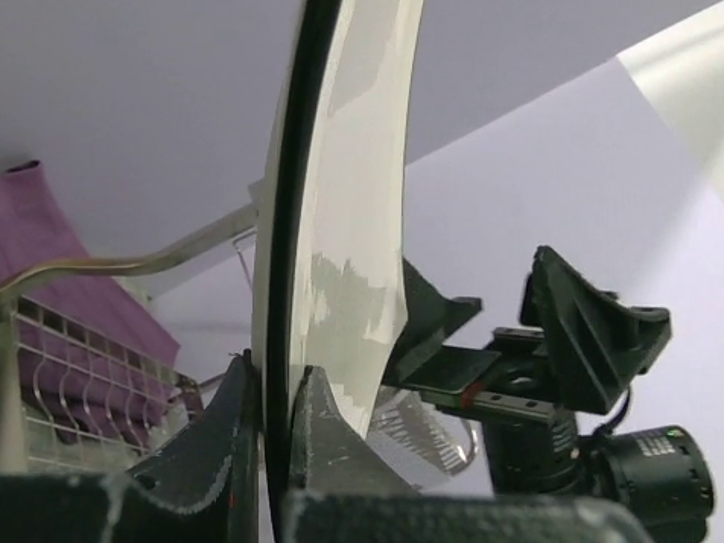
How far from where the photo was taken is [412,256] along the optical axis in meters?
0.96

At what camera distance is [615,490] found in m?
0.35

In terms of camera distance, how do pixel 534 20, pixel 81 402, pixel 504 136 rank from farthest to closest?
pixel 504 136
pixel 534 20
pixel 81 402

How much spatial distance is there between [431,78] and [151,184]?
425mm

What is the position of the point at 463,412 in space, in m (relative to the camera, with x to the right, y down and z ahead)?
(0.055, 0.077, 0.325)

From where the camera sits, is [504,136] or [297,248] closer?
[297,248]

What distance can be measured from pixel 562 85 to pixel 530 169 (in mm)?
162

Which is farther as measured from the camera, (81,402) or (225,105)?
(225,105)

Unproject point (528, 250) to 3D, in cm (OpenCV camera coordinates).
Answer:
(24.7, -3.1, 91.8)

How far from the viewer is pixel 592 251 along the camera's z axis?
35.17 inches

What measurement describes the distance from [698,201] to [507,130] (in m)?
0.30

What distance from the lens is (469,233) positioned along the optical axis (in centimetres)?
95.0

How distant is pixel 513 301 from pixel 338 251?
2.501 ft

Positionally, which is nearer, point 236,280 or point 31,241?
point 31,241

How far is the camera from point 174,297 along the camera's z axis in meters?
1.05

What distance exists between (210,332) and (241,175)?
0.938 feet

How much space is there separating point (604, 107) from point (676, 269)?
285 mm

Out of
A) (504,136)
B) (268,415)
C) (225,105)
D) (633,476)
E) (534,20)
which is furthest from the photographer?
(504,136)

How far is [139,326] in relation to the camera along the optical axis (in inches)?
34.23

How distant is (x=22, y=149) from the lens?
0.69 meters

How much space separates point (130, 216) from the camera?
863mm

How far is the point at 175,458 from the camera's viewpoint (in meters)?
0.08

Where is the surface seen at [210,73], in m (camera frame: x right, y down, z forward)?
(-0.183, -0.239, 0.718)
